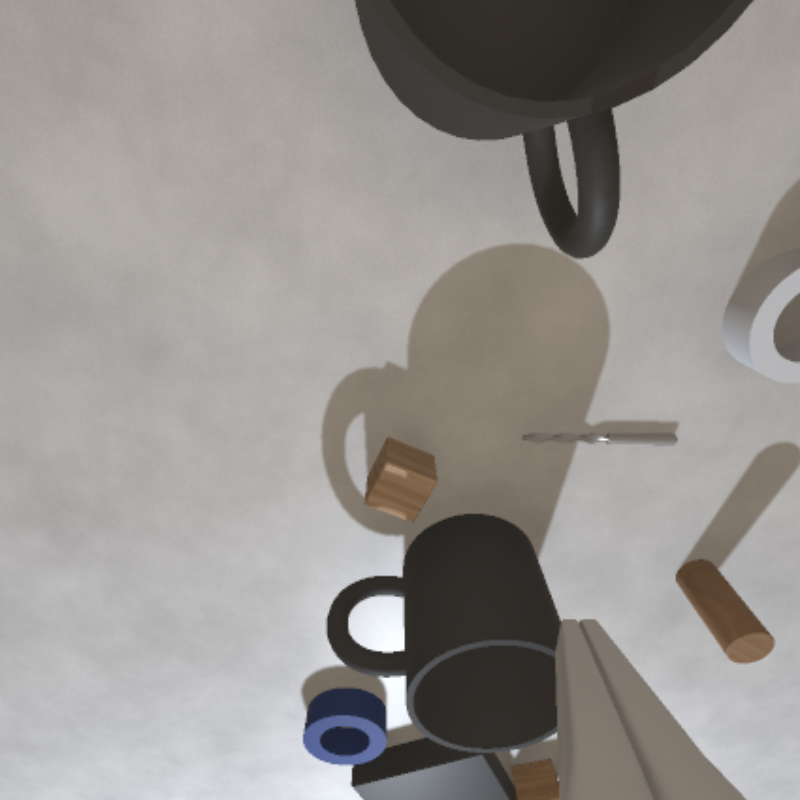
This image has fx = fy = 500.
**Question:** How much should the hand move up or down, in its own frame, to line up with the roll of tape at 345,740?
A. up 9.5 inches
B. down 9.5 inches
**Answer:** B

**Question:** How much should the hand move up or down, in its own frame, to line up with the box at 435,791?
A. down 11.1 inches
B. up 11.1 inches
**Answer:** A

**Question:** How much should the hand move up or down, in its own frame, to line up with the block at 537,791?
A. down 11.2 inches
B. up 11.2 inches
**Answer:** A

